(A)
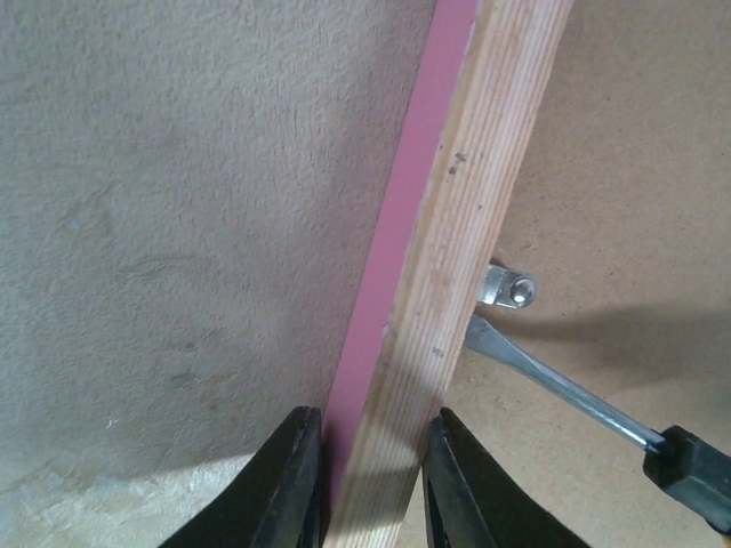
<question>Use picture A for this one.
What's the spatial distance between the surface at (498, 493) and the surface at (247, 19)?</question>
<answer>82 millimetres.</answer>
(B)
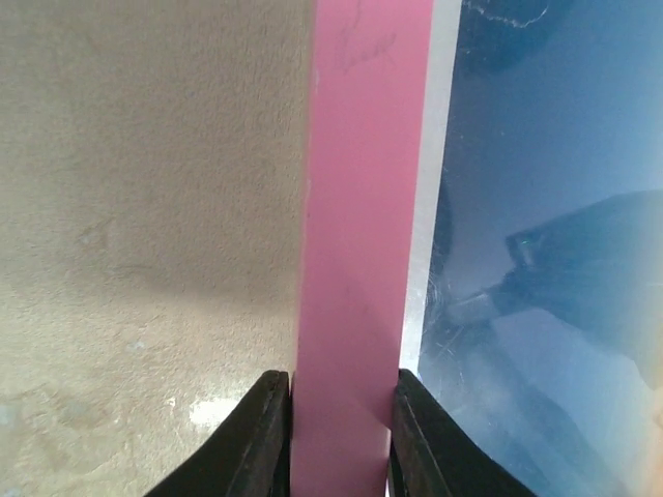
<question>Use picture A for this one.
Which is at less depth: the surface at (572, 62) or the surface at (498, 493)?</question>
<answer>The surface at (498, 493).</answer>
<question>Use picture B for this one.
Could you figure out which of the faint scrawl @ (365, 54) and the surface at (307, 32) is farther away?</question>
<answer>The surface at (307, 32).</answer>
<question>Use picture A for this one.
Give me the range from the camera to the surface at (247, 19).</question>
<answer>74 millimetres.</answer>
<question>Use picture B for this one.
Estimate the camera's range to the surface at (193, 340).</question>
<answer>126 millimetres.</answer>
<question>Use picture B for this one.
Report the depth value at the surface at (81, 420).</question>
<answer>126 millimetres.</answer>
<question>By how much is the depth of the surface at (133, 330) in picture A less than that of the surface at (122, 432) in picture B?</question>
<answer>46 millimetres.</answer>
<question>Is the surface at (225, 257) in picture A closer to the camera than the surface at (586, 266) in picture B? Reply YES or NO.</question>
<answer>YES.</answer>
